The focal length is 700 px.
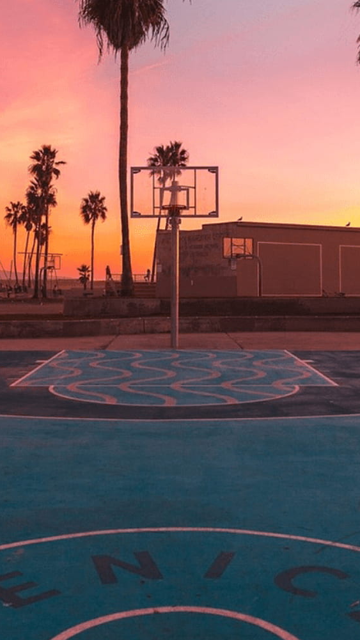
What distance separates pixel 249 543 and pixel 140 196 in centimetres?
1853

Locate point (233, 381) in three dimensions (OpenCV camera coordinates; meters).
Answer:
(1.19, 1.38, 15.85)

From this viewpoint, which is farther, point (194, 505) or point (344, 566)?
point (194, 505)

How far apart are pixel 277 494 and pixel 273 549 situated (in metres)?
1.58

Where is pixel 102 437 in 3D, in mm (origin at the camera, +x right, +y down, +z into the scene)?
(-1109, 1687, 10109)

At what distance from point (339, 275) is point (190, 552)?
4912cm

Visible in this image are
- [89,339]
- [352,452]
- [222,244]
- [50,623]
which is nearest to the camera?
[50,623]

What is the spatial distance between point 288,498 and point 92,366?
38.7ft

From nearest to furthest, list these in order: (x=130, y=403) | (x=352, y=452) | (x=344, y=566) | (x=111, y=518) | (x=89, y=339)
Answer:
(x=344, y=566)
(x=111, y=518)
(x=352, y=452)
(x=130, y=403)
(x=89, y=339)

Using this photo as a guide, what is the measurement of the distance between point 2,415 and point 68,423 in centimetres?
141

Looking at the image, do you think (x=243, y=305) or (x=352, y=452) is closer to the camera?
(x=352, y=452)

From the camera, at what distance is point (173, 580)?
5.11 m

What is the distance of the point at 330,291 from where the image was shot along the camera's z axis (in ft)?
173

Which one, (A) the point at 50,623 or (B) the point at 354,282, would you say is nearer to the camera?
(A) the point at 50,623

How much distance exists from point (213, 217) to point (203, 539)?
60.7ft

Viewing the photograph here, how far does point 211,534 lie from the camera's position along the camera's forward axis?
6082 mm

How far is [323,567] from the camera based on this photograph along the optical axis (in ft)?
17.6

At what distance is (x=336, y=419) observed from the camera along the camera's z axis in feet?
38.1

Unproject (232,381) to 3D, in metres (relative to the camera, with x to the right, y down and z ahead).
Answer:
(1.18, 1.38, 15.85)

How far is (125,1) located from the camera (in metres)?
33.0

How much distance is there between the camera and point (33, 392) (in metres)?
14.2

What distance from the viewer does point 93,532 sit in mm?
6120

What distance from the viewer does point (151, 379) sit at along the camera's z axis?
1612 cm
